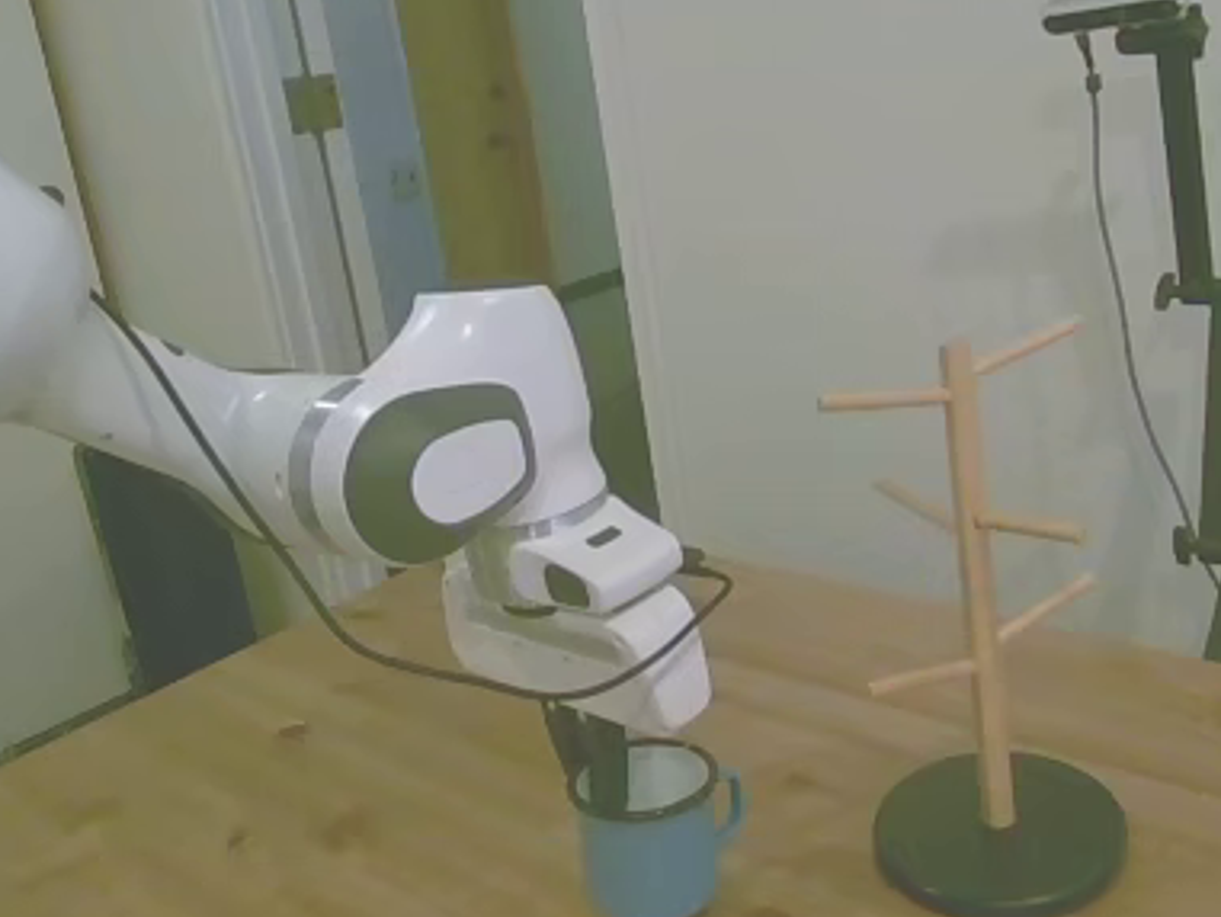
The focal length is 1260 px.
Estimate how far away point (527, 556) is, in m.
0.685
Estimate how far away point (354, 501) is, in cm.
59.6
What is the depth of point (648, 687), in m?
0.673
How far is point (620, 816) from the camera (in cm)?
77.8
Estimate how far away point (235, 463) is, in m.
0.656
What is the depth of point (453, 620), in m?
0.798
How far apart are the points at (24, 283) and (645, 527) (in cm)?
34.7
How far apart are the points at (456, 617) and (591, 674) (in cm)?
12.4
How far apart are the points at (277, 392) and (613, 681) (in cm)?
24.0
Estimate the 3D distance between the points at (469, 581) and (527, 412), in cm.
16.3
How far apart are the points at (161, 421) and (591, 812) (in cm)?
34.7
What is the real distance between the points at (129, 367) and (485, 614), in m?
0.263
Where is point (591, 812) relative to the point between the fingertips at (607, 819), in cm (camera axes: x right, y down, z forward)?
-0.9, -0.7, -0.9
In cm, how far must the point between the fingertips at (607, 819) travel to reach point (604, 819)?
1.7
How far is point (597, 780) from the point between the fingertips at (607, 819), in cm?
4.3
